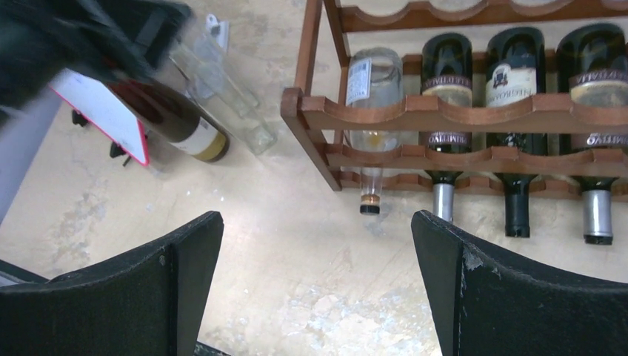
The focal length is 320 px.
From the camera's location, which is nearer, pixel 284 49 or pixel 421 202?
pixel 421 202

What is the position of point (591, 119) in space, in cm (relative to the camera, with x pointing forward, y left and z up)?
(24.7, -21.1, 5.0)

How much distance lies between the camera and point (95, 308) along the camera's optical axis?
0.07m

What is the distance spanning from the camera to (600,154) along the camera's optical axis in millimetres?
327

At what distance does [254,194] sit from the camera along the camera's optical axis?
0.56 m

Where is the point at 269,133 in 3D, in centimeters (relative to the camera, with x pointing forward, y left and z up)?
(57.4, 9.1, 8.8)

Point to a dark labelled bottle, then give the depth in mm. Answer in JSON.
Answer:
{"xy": [174, 122], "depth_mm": 465}

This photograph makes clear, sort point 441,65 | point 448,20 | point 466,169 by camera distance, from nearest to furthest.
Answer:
point 466,169
point 448,20
point 441,65

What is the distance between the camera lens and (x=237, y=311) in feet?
1.68

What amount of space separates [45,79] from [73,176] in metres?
0.55

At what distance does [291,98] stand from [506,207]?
34.1cm

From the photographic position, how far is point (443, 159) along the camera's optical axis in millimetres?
376

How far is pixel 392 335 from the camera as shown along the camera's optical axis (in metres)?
0.46

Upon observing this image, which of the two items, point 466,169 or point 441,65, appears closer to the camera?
point 466,169

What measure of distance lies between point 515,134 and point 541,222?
0.442ft

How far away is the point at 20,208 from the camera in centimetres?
67.3

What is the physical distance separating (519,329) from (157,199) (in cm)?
63.8

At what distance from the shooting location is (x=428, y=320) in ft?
1.48
